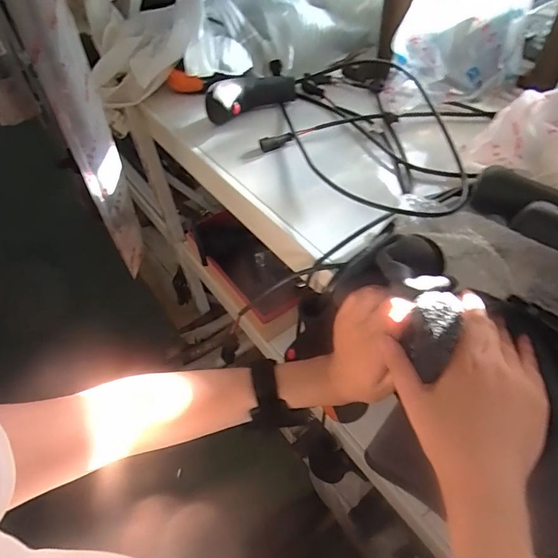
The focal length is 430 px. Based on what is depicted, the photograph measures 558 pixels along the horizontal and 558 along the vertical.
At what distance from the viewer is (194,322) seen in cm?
116.8

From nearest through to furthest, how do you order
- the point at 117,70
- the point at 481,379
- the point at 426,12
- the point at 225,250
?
1. the point at 481,379
2. the point at 426,12
3. the point at 117,70
4. the point at 225,250

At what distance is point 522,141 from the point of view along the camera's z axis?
45.3cm

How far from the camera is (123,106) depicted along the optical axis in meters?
0.615

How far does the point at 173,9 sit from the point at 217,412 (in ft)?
1.862

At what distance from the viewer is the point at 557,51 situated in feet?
1.758

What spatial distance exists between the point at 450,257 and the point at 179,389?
0.279 m

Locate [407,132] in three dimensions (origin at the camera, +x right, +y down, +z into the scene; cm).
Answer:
(16.4, -18.7, 54.8)

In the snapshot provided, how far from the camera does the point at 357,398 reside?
1.302 feet

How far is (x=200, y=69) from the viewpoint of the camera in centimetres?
57.4

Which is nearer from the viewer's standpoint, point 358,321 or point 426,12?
point 358,321

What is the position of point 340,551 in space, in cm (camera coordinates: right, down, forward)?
(15.6, 69.7, 109.6)

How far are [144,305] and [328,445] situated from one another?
62.90 inches

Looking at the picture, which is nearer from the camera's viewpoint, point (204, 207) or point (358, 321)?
point (358, 321)

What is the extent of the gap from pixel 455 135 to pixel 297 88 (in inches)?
9.05

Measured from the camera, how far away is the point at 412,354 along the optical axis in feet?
1.053

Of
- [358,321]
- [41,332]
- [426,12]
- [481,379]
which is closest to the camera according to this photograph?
[481,379]

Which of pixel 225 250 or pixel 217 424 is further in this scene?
pixel 225 250

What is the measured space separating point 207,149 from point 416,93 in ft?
0.932

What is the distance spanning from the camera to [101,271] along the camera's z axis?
7.345ft

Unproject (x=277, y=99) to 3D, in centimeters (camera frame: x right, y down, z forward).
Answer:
(-0.2, -25.6, 61.2)

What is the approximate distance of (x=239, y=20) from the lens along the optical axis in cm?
63.3

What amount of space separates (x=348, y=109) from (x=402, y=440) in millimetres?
448
